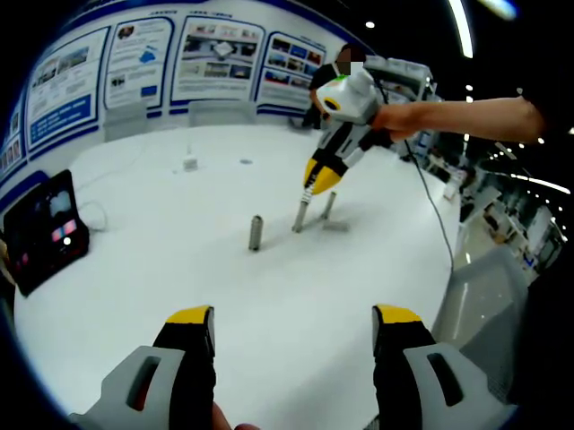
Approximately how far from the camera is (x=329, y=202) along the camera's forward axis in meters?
0.355

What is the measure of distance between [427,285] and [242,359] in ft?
1.080

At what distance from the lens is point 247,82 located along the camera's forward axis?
5.678ft

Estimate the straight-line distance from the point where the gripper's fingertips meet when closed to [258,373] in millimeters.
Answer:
100

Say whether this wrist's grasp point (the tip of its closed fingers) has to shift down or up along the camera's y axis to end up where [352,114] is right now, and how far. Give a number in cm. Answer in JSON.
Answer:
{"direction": "up", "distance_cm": 19.9}

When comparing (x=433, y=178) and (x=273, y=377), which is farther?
(x=433, y=178)

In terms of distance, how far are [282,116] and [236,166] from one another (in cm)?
220.1

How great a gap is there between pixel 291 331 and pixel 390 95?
2.798 meters

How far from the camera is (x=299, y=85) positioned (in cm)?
210.6

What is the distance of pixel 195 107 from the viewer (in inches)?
31.12

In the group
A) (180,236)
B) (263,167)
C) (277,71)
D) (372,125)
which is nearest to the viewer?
(372,125)

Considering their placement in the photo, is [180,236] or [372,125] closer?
[372,125]

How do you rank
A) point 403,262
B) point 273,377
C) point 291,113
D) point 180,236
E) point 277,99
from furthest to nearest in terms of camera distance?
point 291,113
point 277,99
point 403,262
point 180,236
point 273,377

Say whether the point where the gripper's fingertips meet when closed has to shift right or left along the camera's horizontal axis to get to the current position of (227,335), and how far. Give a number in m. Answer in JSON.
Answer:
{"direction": "left", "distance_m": 0.069}

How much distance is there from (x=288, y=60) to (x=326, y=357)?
2679 millimetres

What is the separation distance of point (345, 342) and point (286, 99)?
2.634 meters

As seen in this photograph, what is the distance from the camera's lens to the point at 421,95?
140.5cm

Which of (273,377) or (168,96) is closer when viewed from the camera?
(273,377)

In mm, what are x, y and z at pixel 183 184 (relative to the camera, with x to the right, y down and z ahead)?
(-236, -76, 370)

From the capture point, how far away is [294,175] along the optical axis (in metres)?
0.519

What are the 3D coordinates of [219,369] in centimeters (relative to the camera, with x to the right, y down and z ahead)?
(-6.8, 14.5, 13.1)

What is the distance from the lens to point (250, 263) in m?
0.251

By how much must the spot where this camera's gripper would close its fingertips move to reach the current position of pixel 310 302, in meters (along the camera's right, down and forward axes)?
(0.022, 0.045, 0.104)

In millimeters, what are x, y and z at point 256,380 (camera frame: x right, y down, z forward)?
(-32, 154, 132)

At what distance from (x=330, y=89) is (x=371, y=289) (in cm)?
28.7

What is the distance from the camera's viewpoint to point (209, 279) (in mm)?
215

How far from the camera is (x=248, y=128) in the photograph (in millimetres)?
947
